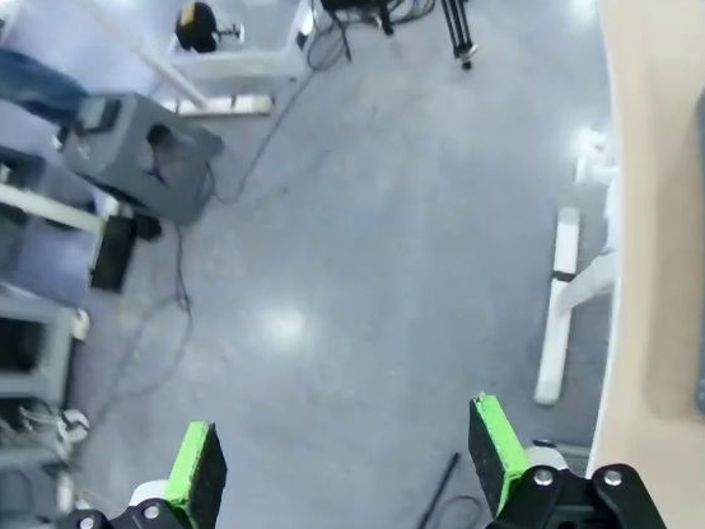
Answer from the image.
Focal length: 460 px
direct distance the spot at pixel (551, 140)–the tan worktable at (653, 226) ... 101cm
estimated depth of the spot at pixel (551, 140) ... 120cm
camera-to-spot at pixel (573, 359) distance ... 108cm
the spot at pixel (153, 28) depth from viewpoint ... 188cm
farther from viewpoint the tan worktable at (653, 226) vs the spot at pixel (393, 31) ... the spot at pixel (393, 31)
